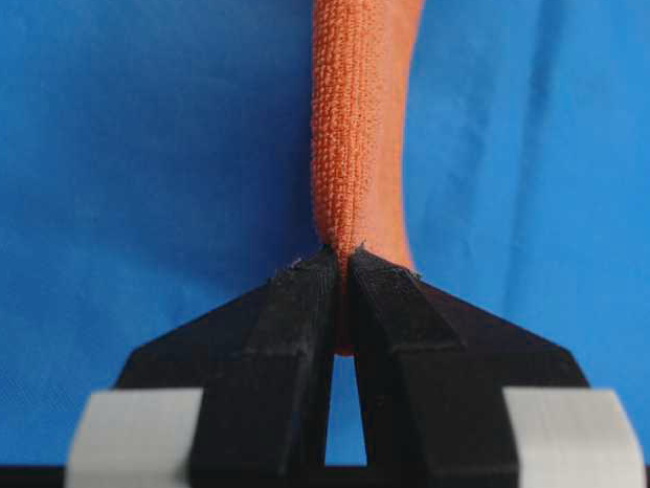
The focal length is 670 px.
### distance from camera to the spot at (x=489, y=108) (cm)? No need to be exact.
33 cm

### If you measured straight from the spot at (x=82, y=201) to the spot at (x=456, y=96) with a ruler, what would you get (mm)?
183 mm

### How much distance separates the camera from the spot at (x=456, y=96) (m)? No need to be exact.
0.33 m

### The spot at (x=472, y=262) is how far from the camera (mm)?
325 mm

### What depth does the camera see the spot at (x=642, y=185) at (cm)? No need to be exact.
35 cm

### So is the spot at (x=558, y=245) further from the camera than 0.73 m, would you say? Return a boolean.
false

